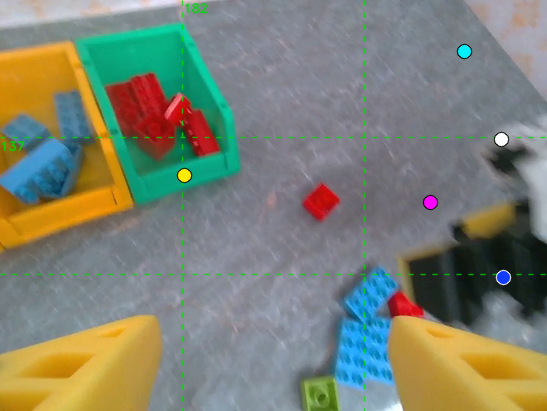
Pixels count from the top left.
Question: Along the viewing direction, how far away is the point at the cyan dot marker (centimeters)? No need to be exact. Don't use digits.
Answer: sixty-one centimetres

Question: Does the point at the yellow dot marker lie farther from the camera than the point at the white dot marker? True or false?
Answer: true

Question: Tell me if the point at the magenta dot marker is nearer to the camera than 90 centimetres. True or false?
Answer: true

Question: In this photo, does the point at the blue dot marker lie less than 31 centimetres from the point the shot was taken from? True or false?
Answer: true

